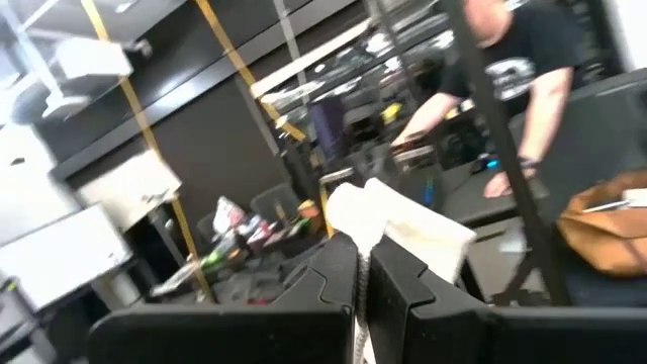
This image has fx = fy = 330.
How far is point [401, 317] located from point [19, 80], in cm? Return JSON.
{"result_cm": 315.3}

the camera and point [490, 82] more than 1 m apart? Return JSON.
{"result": false}

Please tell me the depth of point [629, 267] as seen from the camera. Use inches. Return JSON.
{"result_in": 34.1}

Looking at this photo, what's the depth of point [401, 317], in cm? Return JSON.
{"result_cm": 6.6}

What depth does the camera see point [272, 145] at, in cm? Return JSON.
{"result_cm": 312.3}

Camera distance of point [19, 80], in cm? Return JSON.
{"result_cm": 225.1}

